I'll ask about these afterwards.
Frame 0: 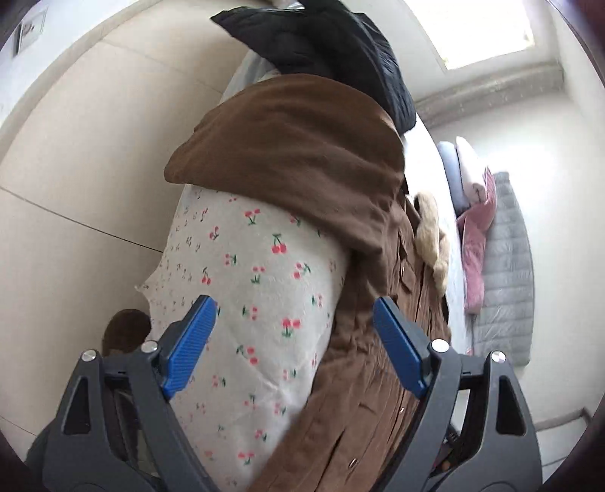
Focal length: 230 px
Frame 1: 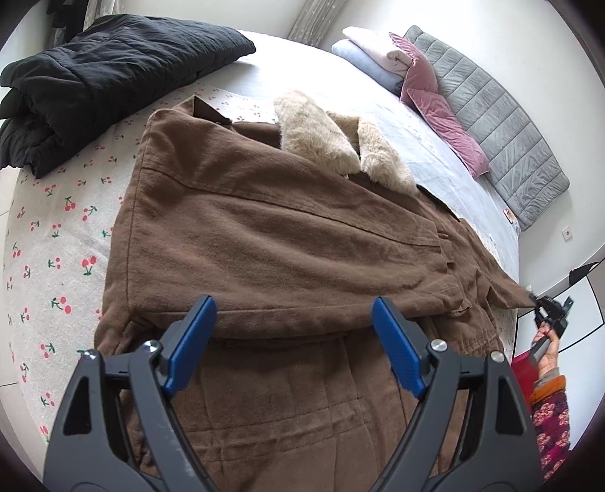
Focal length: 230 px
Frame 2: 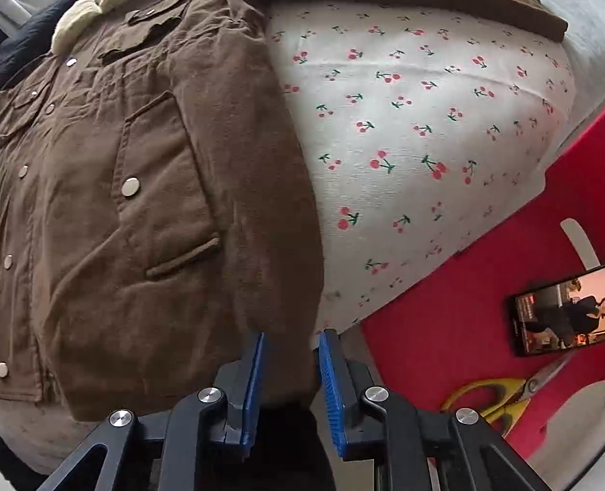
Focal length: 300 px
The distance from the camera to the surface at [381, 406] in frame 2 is 71 mm.
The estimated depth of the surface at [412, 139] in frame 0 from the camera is 636 mm.
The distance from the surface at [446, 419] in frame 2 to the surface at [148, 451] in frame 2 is 85 mm.
